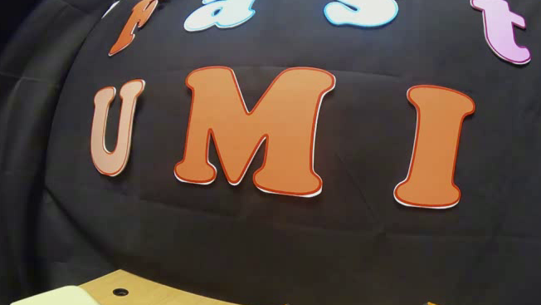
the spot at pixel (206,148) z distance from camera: 60.2 cm
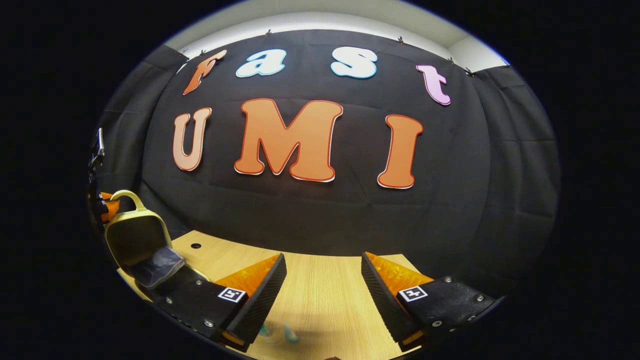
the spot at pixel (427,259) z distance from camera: 62.7 cm
